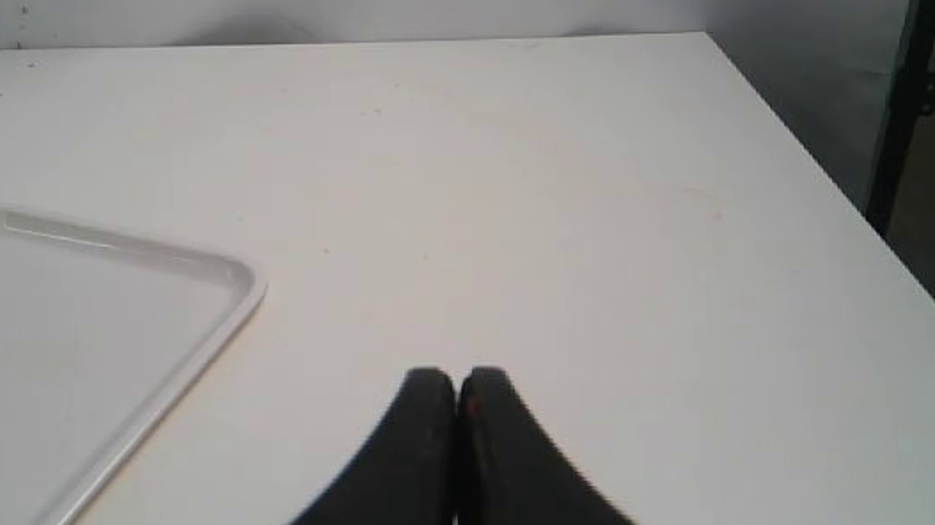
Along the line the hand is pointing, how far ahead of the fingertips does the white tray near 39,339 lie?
26.4 cm.
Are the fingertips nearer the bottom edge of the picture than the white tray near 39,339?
Yes.
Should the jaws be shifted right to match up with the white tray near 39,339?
No.
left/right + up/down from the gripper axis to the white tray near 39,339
Left by 18.3 cm, down by 11.5 cm.
